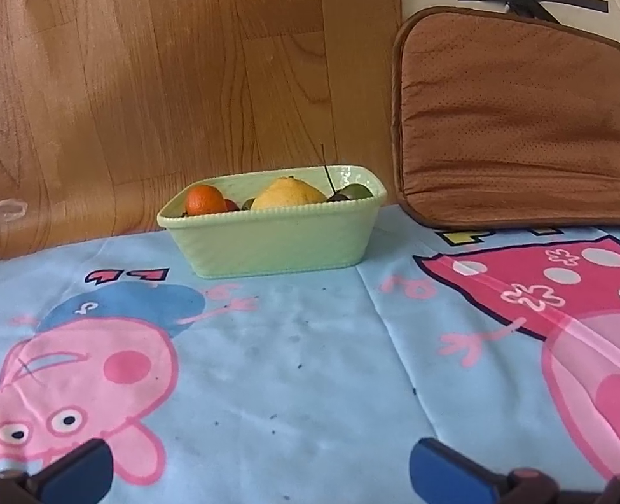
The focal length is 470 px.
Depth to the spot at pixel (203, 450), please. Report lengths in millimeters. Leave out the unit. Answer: 188
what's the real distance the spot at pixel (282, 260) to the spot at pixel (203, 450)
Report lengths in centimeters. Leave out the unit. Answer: 18.0
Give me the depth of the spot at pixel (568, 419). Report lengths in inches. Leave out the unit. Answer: 7.3
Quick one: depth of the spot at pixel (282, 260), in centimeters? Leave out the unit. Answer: 34.8
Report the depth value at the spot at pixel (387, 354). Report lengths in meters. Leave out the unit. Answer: 0.245
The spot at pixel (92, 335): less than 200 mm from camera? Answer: No
